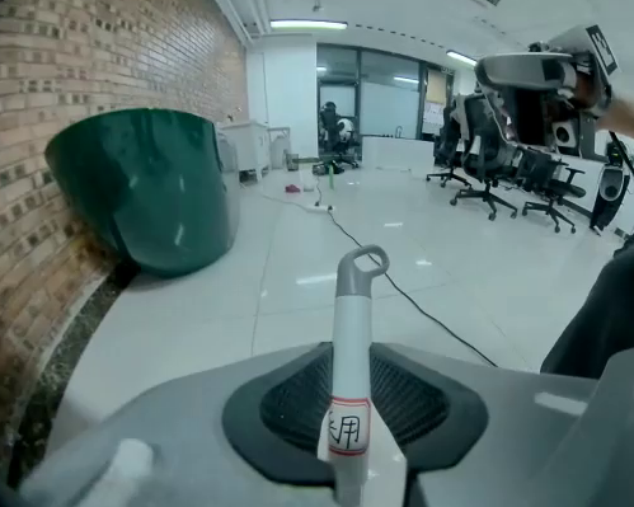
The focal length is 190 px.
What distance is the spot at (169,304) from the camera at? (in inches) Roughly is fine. 28 in.
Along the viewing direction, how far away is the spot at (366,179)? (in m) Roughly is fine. 2.39 m.
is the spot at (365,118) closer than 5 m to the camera Yep.
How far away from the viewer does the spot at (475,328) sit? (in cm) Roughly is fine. 48 cm.
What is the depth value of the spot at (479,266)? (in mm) 727 mm.
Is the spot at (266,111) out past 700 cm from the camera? Nope.
